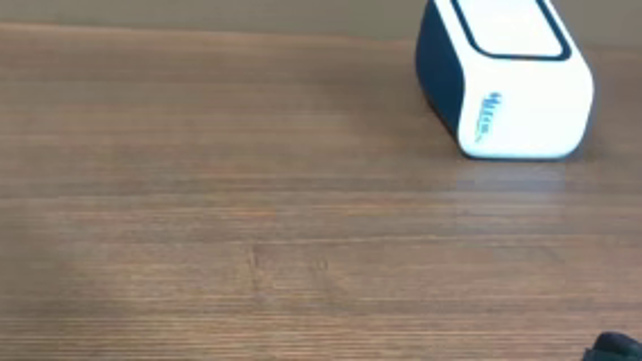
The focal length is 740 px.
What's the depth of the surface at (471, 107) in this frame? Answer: Looks like 0.48 m.
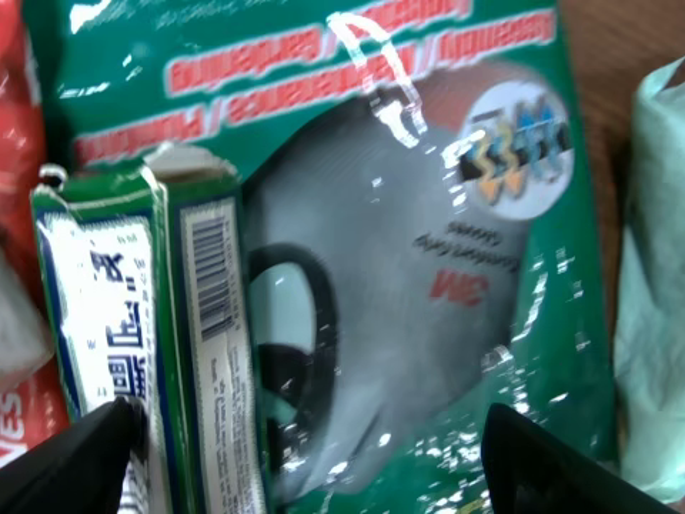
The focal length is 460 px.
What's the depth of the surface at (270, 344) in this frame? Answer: Looks like 0.12 m.
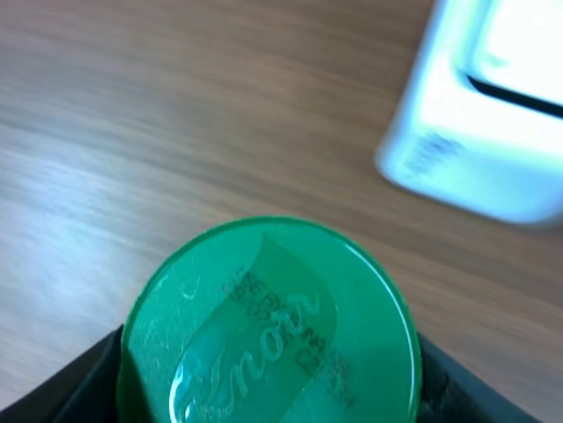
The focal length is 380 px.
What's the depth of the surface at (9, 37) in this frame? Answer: Looks like 0.25 m.
